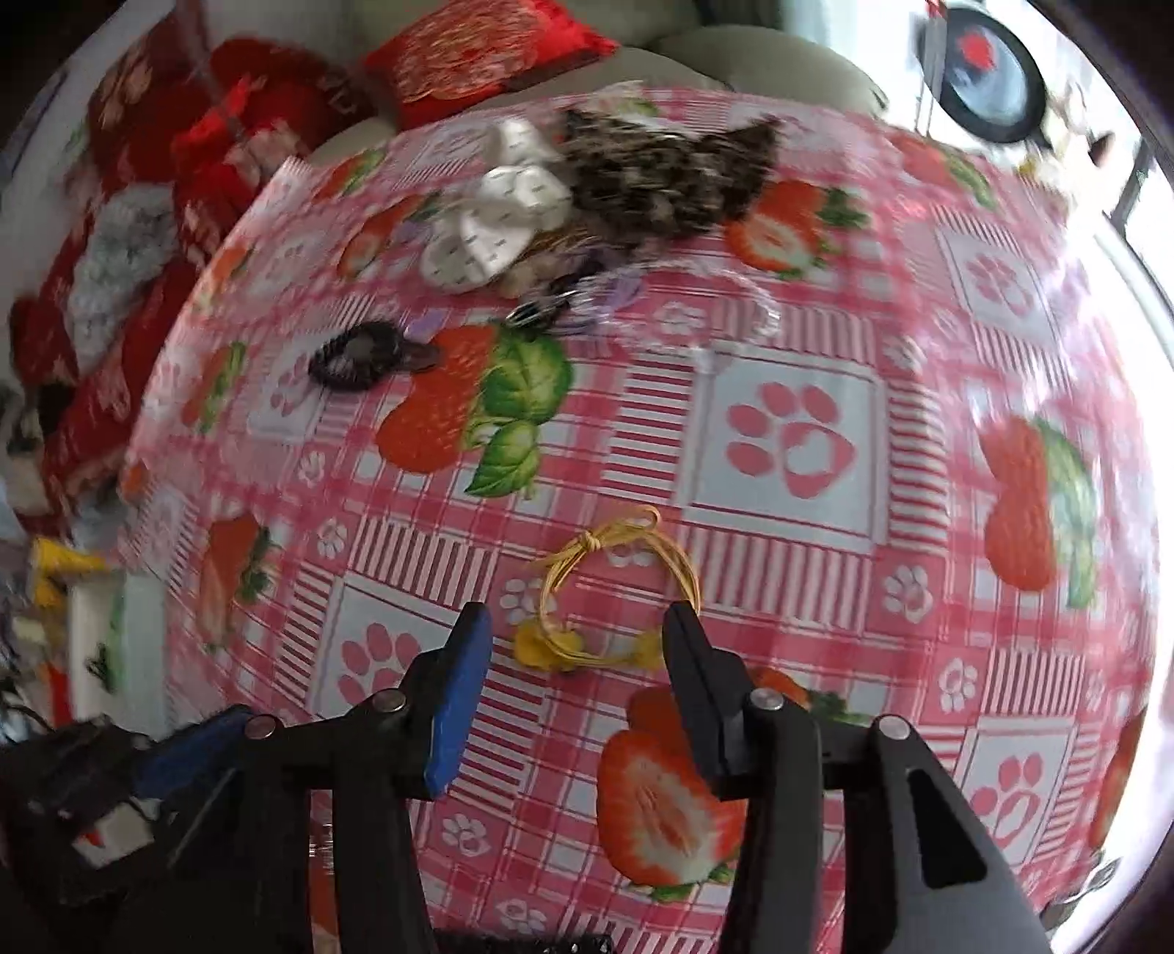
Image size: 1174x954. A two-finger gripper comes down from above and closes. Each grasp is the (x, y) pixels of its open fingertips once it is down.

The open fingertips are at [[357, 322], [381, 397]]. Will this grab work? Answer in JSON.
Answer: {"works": true}

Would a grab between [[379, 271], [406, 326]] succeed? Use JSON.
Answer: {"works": false, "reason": "finger_hits_object"}

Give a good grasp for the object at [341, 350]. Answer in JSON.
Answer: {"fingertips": [[339, 409], [384, 314]]}

